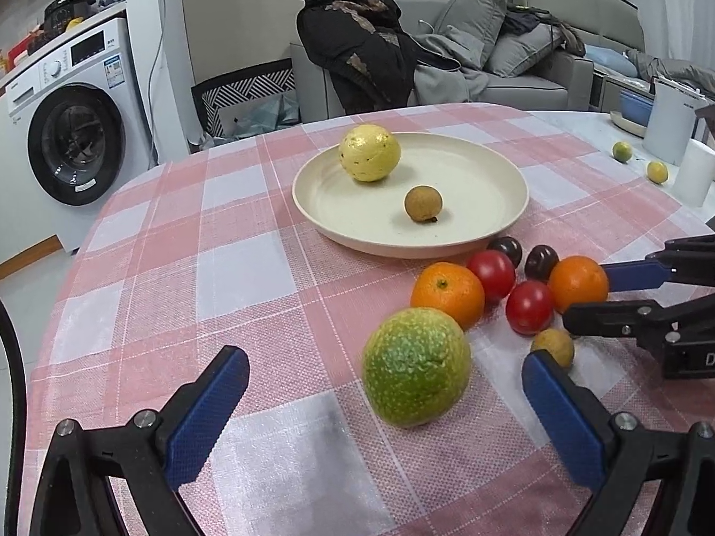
If something struck the cream plate at 483,188 on its left as seen in the photo, would the cream plate at 483,188 move toward the middle or the edge of the frame?
Answer:
the edge
Looking from the bottom of the picture upward, is the yellow round fruit at 370,152 seen earlier than the green fruit at 418,354?
Answer:
no
Discarding the one that sits lower in the picture, which of the yellow round fruit at 370,152 or the green fruit at 418,354 is kept?
Answer:
the yellow round fruit
